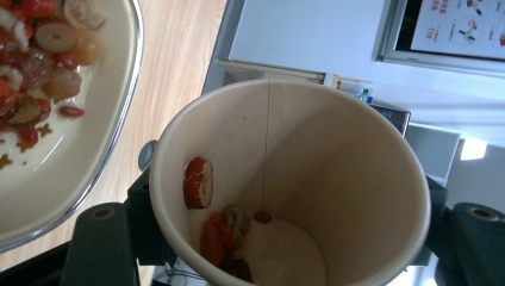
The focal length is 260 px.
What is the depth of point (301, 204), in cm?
13.8
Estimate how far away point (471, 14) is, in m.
1.195
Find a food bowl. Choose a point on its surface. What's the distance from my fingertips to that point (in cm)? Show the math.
Where the fingertips would meet: at (272, 158), depth: about 11.2 cm
Food bowl: at (316, 165), depth: about 12.0 cm
Forward = object depth - fingertip depth = 12.0 - 11.2 = 0.8 cm
Right of the fingertips: about 2.1 cm
Down from the fingertips: about 0.4 cm
Distance = sqrt(forward^2 + right^2 + down^2) = sqrt(0.8^2 + 2.1^2 + 0.4^2) = 2.3 cm
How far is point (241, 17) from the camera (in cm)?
161.8
